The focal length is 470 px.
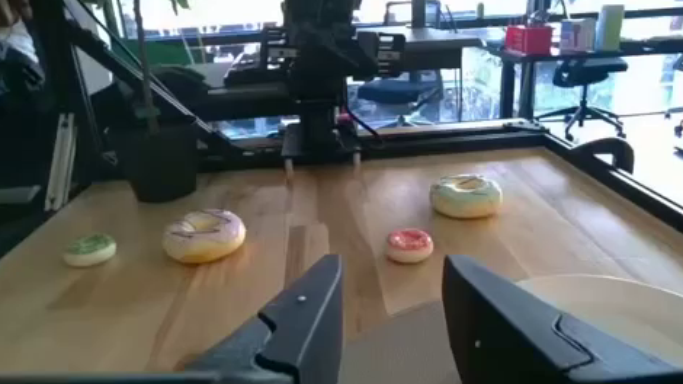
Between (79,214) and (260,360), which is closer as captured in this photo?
(260,360)

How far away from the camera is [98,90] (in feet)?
2.398

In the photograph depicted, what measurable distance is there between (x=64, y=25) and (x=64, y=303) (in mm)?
413

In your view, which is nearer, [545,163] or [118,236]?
[118,236]

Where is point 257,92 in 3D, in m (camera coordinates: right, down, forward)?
(-0.182, -0.219, 1.039)

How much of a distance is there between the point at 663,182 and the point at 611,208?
251.1cm

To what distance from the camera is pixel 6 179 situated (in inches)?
29.60

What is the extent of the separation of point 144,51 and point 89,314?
14.83 inches

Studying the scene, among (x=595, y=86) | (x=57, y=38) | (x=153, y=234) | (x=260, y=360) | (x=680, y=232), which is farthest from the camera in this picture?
(x=595, y=86)

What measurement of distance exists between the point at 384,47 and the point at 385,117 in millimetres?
1980

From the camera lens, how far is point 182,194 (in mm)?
668

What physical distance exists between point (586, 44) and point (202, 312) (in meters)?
2.562

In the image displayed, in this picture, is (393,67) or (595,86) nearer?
(393,67)

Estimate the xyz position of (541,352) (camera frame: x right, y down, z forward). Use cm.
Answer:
(2.7, 2.1, 6.1)

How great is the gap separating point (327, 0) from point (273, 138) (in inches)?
12.11

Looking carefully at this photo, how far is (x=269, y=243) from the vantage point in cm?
52.1

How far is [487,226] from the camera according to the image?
20.66 inches

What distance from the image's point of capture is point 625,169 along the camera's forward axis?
64.4 cm

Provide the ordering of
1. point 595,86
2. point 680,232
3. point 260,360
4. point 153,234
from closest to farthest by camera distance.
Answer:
point 260,360 < point 680,232 < point 153,234 < point 595,86

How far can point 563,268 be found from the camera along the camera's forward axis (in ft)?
1.419

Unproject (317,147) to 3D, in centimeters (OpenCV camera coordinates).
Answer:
(-3.7, -7.1, 75.8)

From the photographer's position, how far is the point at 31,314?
16.76 inches

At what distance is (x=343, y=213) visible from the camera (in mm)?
585
